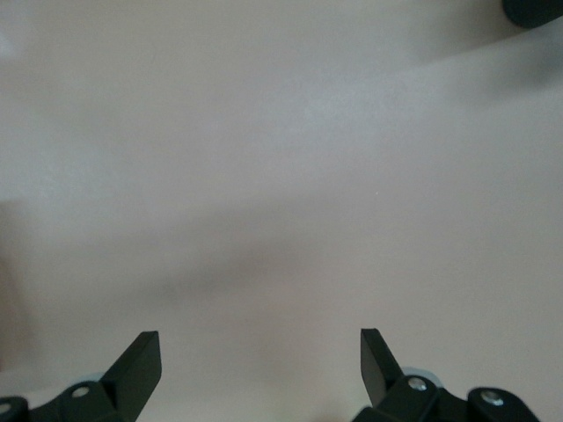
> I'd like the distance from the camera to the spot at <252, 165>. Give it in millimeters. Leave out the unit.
605
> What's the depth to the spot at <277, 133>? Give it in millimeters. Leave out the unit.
594
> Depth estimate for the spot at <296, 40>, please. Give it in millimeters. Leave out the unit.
568
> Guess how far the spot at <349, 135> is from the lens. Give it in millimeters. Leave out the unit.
591
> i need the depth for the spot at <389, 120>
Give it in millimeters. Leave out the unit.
585
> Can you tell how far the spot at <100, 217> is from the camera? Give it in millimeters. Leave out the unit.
630
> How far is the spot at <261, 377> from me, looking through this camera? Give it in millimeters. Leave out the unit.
670
